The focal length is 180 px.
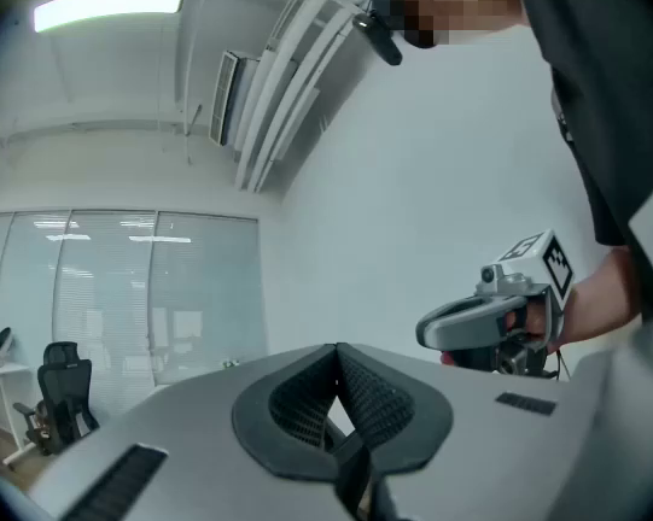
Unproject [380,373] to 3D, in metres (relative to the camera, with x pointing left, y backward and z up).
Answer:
(-0.024, -0.072, -0.051)

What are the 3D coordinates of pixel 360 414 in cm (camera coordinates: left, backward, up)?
(-1.7, -7.9, -8.2)

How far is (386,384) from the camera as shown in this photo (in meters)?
0.065

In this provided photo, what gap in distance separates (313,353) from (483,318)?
0.130 m

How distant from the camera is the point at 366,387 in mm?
77

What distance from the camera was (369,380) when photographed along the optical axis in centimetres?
7.5

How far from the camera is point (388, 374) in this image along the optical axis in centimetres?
7.1

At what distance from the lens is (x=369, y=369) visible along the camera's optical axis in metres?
0.076

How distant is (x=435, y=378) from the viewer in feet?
0.205

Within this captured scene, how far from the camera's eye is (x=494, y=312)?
0.352 feet

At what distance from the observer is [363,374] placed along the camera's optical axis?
79 millimetres

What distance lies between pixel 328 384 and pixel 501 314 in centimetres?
13.9

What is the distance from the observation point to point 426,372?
6.8cm

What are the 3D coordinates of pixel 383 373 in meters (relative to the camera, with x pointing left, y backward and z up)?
(-0.025, -0.072, -0.051)
